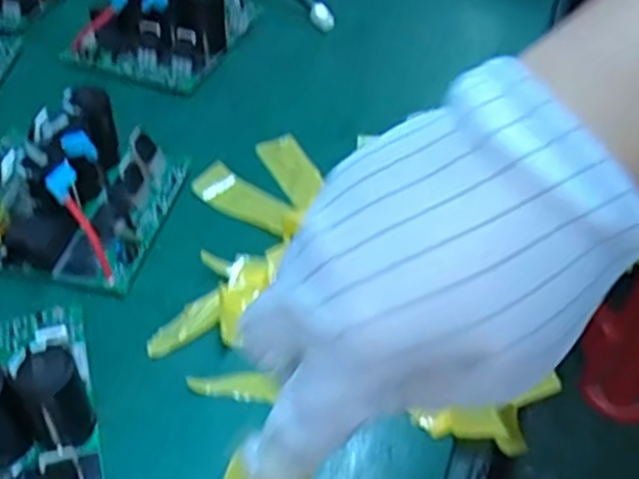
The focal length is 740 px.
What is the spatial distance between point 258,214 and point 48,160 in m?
0.131

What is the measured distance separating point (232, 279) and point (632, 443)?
94.0 centimetres

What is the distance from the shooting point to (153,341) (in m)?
0.402

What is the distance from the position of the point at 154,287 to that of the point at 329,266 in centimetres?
24.3

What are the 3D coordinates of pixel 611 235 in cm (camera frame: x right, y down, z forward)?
(7.4, -0.1, 19.1)

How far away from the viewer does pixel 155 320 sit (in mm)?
412

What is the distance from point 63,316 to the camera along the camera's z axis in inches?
16.06

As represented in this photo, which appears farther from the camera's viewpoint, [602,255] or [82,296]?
[82,296]

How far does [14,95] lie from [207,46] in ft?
0.509

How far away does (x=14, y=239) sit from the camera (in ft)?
1.384

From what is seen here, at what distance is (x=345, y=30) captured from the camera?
0.650m

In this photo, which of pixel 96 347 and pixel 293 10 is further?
pixel 293 10

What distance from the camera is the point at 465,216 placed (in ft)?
0.635

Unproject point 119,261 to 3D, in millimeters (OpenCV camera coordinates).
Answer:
(-118, 13, 433)

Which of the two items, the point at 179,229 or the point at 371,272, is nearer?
the point at 371,272

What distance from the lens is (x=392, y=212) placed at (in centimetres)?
20.5

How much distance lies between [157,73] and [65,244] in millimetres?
196

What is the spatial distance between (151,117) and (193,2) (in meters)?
0.097

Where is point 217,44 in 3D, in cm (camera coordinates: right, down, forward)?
(-8.2, -15.8, 59.5)

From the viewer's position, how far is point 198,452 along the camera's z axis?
36.3 cm

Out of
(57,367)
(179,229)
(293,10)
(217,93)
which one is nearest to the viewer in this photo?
(57,367)

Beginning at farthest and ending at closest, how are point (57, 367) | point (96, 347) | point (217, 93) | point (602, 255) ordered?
point (217, 93), point (96, 347), point (57, 367), point (602, 255)

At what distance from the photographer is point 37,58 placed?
59.3 cm
